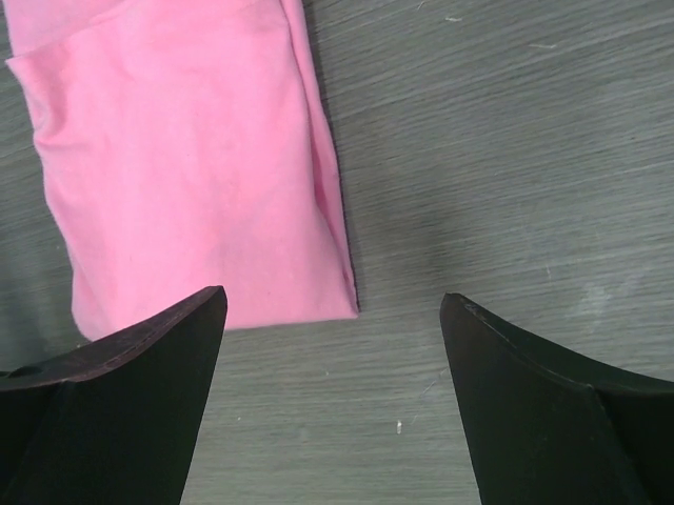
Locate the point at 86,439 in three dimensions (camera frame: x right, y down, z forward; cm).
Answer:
(-4.2, 3.2, 6.9)

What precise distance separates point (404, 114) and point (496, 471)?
0.601 ft

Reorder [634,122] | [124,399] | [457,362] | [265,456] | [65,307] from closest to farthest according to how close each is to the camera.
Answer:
[124,399] → [457,362] → [634,122] → [265,456] → [65,307]

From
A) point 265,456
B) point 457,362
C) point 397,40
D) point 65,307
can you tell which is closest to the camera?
point 457,362

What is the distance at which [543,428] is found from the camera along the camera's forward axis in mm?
76

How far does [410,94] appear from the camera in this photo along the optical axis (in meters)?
0.226

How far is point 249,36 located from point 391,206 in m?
0.128

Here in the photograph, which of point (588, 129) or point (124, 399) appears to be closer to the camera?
point (124, 399)

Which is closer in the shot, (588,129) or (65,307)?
(588,129)

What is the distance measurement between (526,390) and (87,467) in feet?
0.272

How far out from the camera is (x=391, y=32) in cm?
22.6

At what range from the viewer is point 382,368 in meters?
0.248

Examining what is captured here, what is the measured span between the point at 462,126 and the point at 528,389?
0.170 meters

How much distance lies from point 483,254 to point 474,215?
0.072 ft

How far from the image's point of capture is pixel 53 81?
0.285 m

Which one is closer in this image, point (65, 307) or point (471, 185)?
point (471, 185)

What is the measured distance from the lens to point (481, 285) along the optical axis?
0.741 feet

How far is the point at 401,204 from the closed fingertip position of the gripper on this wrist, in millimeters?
103

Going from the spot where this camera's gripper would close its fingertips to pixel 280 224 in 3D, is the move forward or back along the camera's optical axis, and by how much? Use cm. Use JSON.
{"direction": "forward", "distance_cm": 8.4}

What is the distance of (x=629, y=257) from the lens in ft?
0.669

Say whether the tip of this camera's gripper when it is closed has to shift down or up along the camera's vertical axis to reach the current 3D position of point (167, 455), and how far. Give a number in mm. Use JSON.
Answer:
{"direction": "down", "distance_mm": 32}

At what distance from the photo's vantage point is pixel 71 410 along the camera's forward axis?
0.065 metres

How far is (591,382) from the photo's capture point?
68mm

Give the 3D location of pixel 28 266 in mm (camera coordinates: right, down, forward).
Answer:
(-246, 12, 324)

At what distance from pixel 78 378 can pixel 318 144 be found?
7.39 inches

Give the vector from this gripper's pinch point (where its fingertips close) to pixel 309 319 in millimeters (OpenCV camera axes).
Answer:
(-15, 22, 93)

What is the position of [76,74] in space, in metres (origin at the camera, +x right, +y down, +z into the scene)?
(-0.179, -0.122, 0.279)
